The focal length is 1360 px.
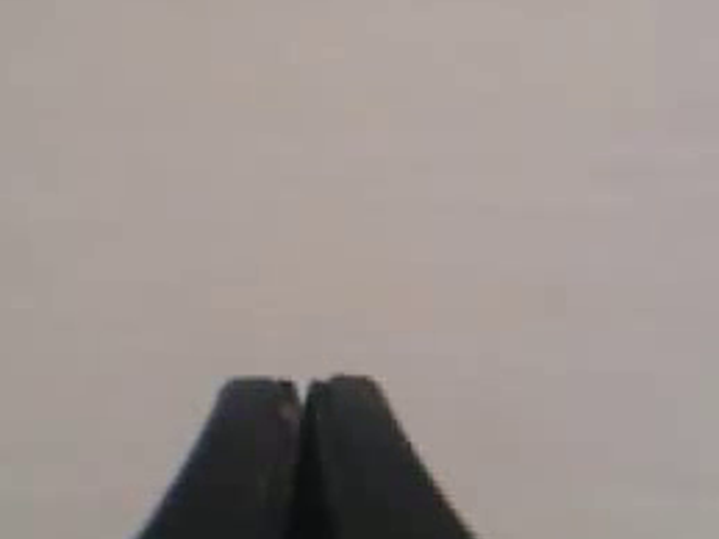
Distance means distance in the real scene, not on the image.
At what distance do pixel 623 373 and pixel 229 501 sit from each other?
30.6 cm

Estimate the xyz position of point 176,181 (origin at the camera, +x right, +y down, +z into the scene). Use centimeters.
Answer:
(-5.8, -2.8, 43.2)

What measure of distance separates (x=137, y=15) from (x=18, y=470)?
0.219 metres

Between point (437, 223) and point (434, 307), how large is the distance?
3.9cm

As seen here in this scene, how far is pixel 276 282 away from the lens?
0.401 m

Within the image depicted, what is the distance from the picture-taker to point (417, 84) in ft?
1.602

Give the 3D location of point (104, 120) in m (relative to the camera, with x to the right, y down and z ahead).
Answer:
(-0.086, -0.049, 0.453)

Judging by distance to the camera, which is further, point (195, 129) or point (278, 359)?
point (195, 129)

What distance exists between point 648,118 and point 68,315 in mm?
221

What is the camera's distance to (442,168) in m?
0.453

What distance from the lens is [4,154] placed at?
0.434 metres

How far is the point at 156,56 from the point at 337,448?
39.9 centimetres

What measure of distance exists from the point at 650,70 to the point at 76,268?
23.4 cm

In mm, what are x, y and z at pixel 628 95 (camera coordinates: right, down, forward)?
(97, -63, 497)

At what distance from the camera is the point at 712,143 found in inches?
18.85

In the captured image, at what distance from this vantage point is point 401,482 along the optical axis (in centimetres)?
9.9

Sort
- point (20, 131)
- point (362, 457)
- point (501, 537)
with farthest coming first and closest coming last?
1. point (20, 131)
2. point (501, 537)
3. point (362, 457)

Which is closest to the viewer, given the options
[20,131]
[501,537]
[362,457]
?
[362,457]

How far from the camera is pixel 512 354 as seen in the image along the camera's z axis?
39.0 cm

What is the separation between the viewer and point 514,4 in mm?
540

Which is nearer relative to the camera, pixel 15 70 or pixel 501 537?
pixel 501 537

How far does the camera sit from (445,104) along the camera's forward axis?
481mm

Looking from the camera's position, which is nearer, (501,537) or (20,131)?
(501,537)
